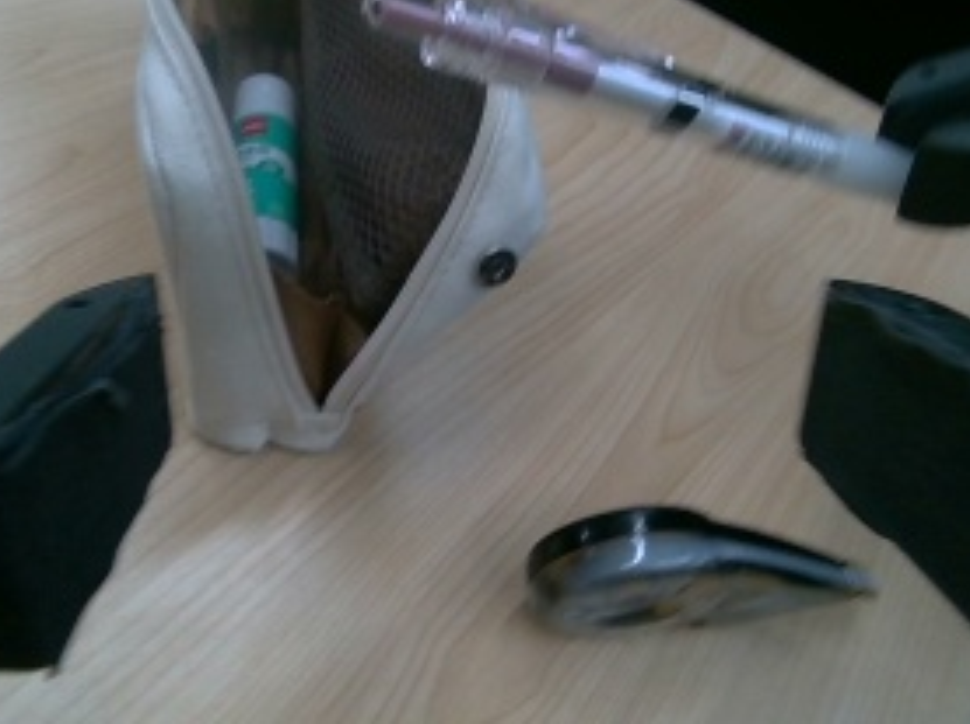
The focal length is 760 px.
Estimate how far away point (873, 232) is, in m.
0.377
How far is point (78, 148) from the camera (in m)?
0.279
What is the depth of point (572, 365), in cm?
26.7
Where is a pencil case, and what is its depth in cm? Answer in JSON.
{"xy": [418, 148], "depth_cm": 19.8}
